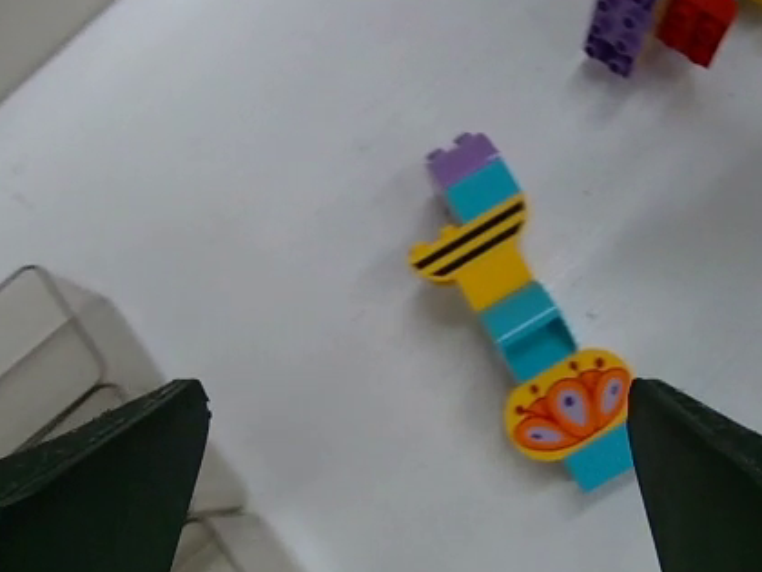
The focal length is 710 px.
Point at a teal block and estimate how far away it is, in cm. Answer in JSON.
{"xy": [488, 187], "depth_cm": 33.1}
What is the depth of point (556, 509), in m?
0.35
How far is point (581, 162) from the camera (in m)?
0.39
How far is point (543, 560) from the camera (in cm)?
34.7
